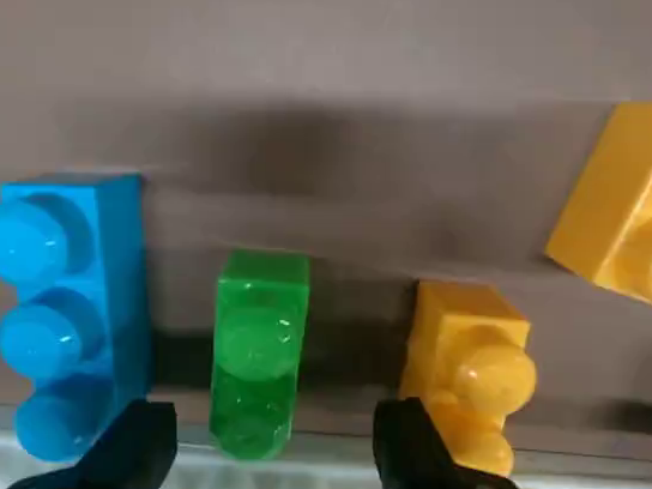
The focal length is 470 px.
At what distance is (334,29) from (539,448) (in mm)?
205

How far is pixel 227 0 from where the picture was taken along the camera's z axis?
16.5 centimetres

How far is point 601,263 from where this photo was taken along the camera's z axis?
0.158 metres

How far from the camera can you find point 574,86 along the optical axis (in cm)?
17.7

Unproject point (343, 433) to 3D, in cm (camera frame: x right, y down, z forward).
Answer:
(0.8, 8.7, 21.1)

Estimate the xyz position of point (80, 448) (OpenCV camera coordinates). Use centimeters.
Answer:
(-8.1, 6.8, 14.7)

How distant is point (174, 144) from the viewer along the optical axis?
0.579 feet

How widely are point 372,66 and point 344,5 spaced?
0.023m

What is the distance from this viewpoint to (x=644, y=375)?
209 mm

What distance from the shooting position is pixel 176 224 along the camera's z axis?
0.184 m

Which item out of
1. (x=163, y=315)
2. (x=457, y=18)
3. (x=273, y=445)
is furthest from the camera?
(x=163, y=315)

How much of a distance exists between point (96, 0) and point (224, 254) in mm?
102

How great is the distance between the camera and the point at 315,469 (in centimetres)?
19.1

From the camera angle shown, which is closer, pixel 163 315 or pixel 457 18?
pixel 457 18

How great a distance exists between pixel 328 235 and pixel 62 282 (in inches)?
3.84

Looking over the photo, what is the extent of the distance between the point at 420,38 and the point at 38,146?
0.149 metres

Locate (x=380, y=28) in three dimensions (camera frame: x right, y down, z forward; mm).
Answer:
(19, -77, 169)

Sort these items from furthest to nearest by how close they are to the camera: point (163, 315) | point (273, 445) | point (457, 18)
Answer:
point (163, 315) → point (457, 18) → point (273, 445)

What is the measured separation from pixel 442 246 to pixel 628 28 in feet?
0.331

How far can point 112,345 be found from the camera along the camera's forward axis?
158 mm

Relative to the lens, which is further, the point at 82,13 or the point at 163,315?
the point at 163,315

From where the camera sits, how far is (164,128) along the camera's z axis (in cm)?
17.5
